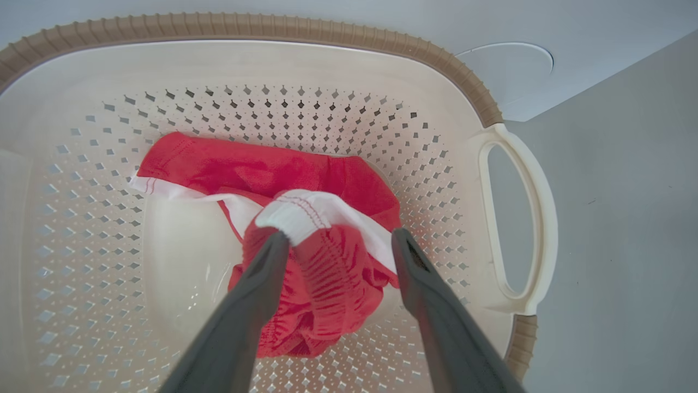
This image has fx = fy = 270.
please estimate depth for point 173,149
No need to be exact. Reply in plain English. Roughly 0.20 metres from the viewpoint.
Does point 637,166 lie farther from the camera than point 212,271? Yes
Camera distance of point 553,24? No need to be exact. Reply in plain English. It's 0.17 metres away.
